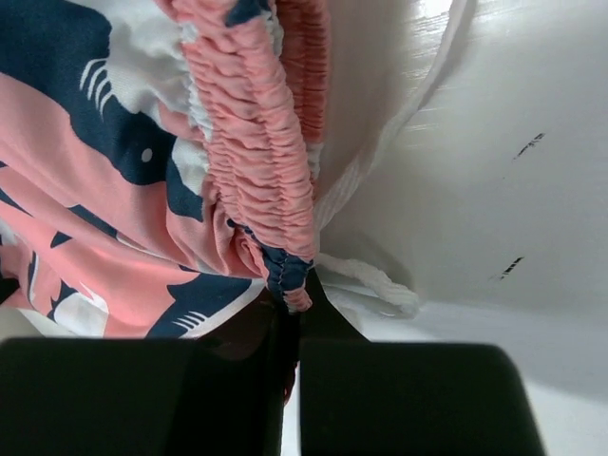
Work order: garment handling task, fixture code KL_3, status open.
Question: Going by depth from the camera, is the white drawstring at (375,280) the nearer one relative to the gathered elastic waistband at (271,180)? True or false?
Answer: false

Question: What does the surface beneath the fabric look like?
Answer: It is a smooth, whitish surface with a couple of short dark marks on it.

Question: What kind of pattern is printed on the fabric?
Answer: It has a print of whale- or shark-like shapes in navy, white and pink.

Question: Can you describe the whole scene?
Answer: A dark gripper at the bottom of the view is at the edge of a pink, navy and white patterned garment with a gathered elastic band. A white cord trails from the garment across a pale surface that has a few small dark marks.

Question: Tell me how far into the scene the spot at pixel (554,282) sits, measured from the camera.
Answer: 105 mm

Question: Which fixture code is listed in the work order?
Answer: KL_3

